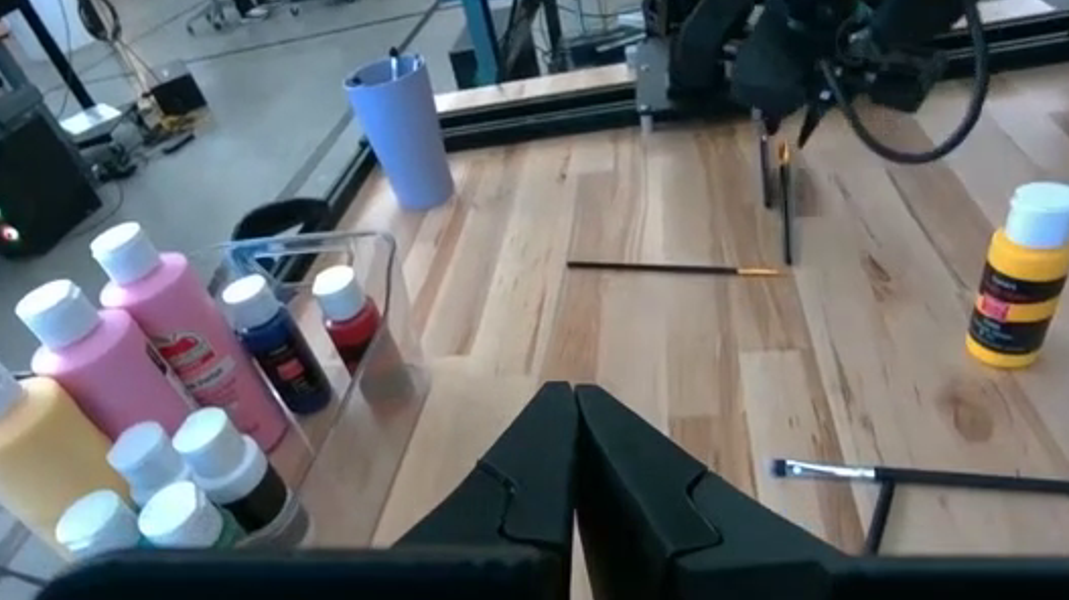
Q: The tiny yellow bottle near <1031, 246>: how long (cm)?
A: roughly 10.1 centimetres
